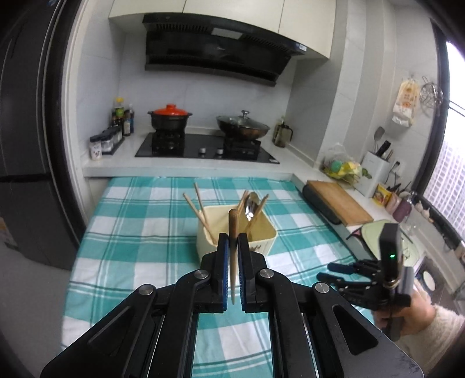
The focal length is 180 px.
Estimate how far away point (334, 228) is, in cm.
59.6
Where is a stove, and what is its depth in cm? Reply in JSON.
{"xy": [159, 144], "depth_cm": 84.3}
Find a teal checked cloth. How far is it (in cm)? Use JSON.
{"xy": [139, 238], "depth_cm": 43.7}
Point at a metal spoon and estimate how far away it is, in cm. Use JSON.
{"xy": [252, 201], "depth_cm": 44.0}
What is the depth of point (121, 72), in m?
0.81
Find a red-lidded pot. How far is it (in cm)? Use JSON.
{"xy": [170, 118], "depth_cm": 80.0}
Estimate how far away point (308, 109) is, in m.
1.02
